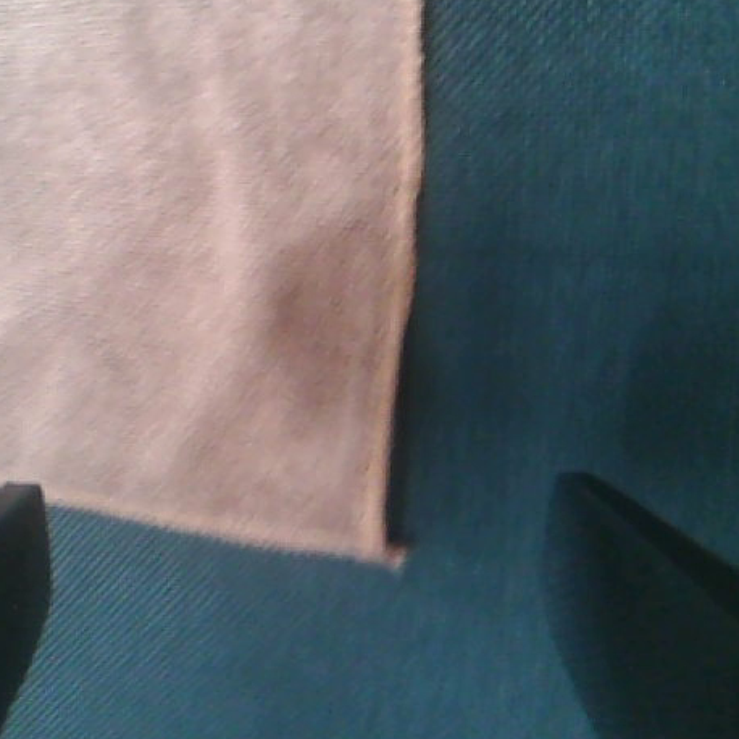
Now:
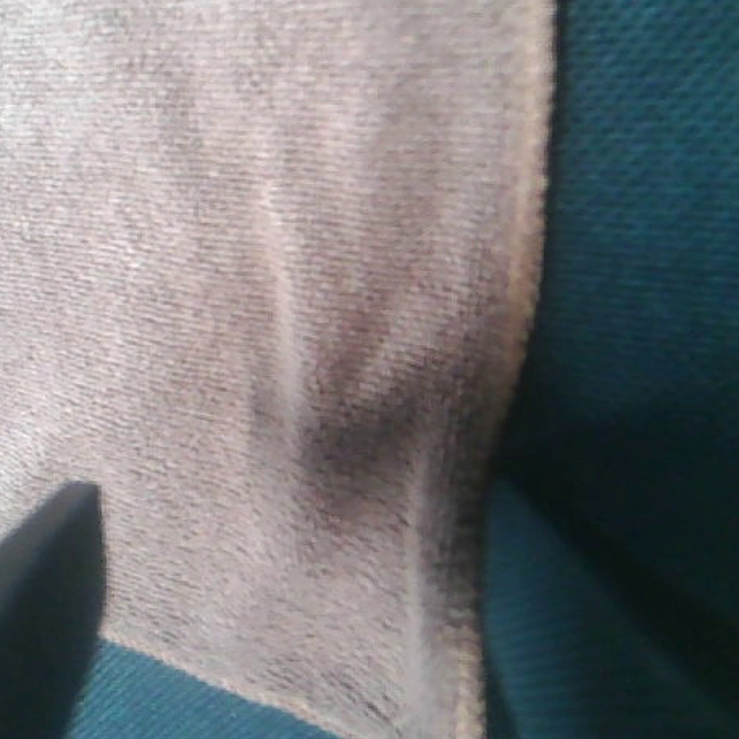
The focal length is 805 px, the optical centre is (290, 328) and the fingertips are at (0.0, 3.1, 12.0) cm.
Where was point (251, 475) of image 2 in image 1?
[190, 331]
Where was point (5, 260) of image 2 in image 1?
out of view
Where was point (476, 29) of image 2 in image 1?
out of view
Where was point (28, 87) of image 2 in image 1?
out of view
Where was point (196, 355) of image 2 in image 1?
[144, 232]
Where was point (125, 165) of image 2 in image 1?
[87, 74]
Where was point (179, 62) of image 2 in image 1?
out of view
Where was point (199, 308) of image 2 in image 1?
[149, 189]
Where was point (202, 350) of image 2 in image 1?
[150, 227]
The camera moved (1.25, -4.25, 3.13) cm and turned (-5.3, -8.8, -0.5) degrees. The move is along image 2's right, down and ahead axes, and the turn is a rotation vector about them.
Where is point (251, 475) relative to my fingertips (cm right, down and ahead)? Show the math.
Match in image 1: (190, 331)
Lens distortion: small
Without the rotation = (190, 331) rotated by (5.3, 8.8, 0.5) degrees = (314, 256)
Parallax in y = 256 - 475 = -219 px
Pixels from centre = 256 - 328 = -72 px
Depth = (focal length · move down - pixels from centre · move ahead) / parallax = (805 · (-4.25) - (-72) · 3.13) / (-219) = (-3421.25 - (-225.36)) / (-219) = -3195.89 / (-219) = 14.6 cm
Right of the camera = (x - centre x) · depth / focal length = (251 - 290) · 14.6 / 805 = -0.7 cm
Down from the camera = (y - centre y) · depth / focal length = (475 - 328) · 14.6 / 805 = 2.7 cm
Offset = (right, down, depth) - fingertips = (-0.7, 2.7, 14.6) - (0.0, 3.1, 12.0) = (-0.7, -0.4, 2.6) cm
Between the fingers? no
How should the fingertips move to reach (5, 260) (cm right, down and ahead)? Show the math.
Match in image 1: out of view, so can't triangulate
Estimated depth ≈ 16.6 cm
Right of the camera = (x - centre x) · depth / focal length = (5 - 290) · 16.6 / 805 = -5.9 cm
Down from the camera = (y - centre y) · depth / focal length = (260 - 328) · 16.6 / 805 = -1.4 cm
Offset = (right, down, depth) - fingertips = (-5.9, -1.4, 16.6) - (0.0, 3.1, 12.0) = (-5.9, -4.5, 4.6) cm
Between the fingers? no
